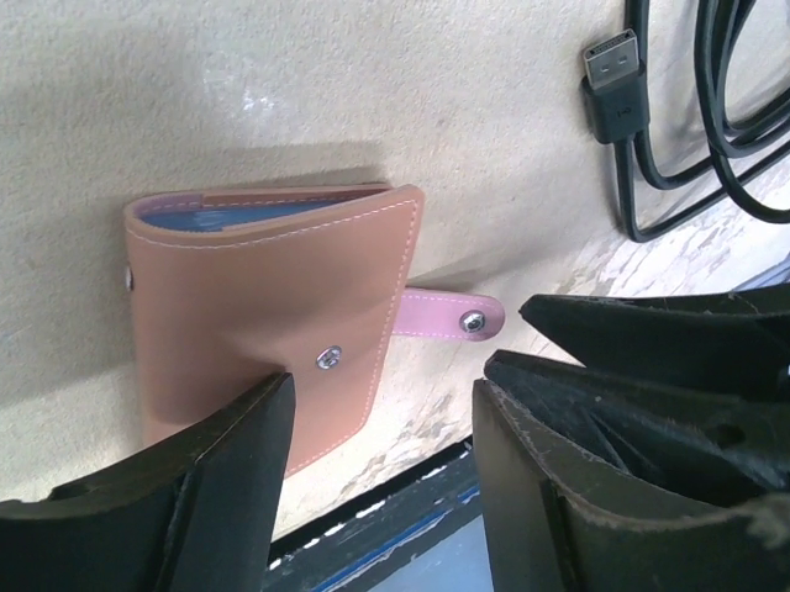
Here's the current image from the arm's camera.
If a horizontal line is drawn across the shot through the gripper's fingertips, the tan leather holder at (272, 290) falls above it.
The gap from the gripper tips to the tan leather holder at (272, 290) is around 4.3 centimetres.
